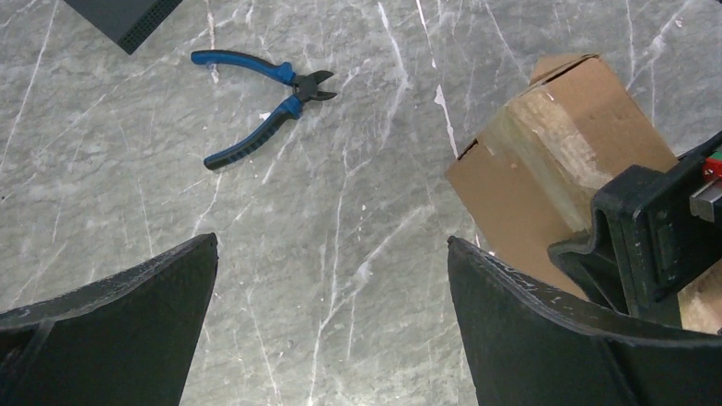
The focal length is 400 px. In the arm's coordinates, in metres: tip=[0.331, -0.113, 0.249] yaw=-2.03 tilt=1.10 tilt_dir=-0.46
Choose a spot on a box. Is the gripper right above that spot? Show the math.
Box: pixel (571, 132)
Spot straight below the gripper: (342, 267)
Offset right in the image ≈ 0.120 m
Offset up in the image ≈ 0.062 m
Image right, in the arm's axes = (cos(yaw), sin(yaw)) = (cos(-2.03), sin(-2.03)) = (-0.443, -0.896)
Image up, in the arm's axes = (-sin(yaw), cos(yaw)) = (0.896, -0.443)
Move = offset right × image right + offset up × image up = 0.120 × (-0.443, -0.896) + 0.062 × (0.896, -0.443) = (0.002, -0.135) m
Target = tip + move = (0.331, -0.113) + (0.002, -0.135) = (0.333, -0.248) m
Length of the move = √(0.002² + (-0.135)²) = 0.135 m
Lined up (within 0.02 m)? 0.135 ≥ 0.02, so no
